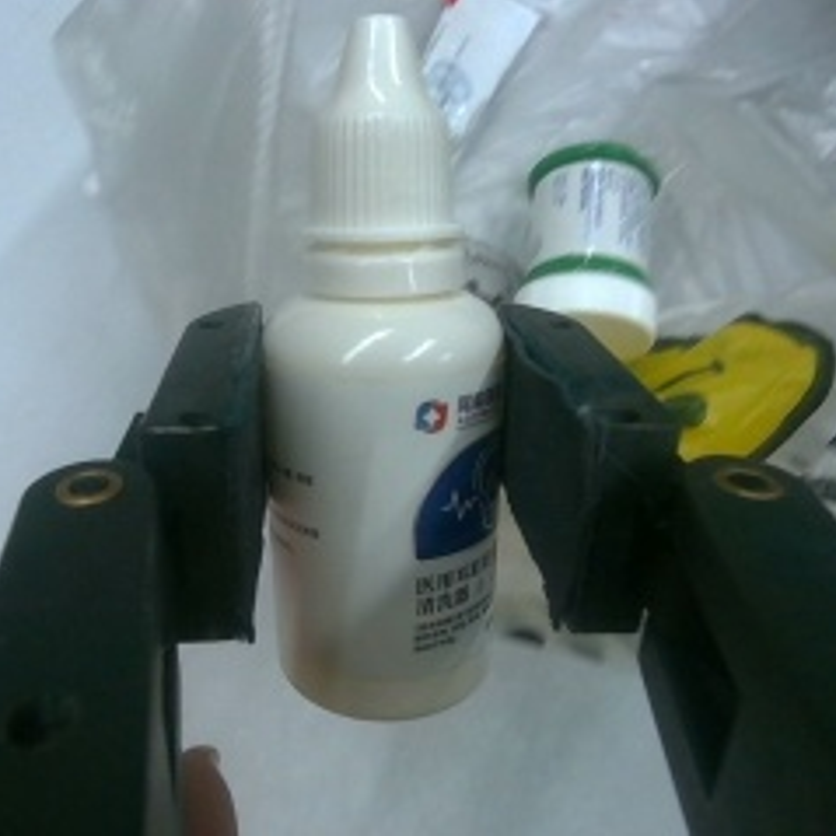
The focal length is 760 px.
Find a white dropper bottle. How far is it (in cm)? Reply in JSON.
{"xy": [383, 344], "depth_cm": 9.6}
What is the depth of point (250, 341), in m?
0.103
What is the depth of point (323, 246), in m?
0.100
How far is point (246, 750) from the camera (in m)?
0.211
